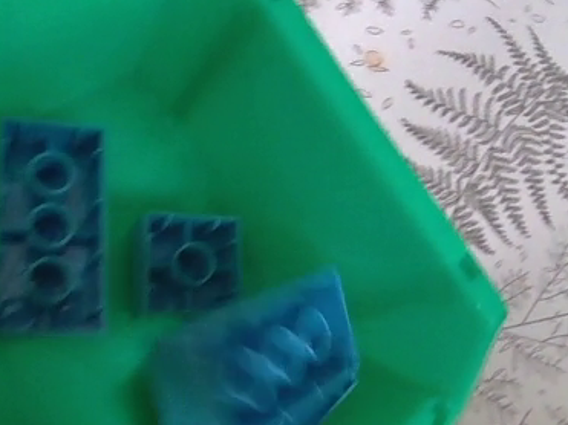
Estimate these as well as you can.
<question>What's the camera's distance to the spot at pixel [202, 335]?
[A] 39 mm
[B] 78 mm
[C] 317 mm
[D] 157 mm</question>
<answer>D</answer>
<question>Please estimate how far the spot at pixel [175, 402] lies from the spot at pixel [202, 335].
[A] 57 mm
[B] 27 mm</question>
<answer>B</answer>
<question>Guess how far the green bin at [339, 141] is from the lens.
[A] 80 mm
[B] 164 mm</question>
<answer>B</answer>
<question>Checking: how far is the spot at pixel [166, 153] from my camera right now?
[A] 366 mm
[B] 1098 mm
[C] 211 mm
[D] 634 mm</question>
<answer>C</answer>
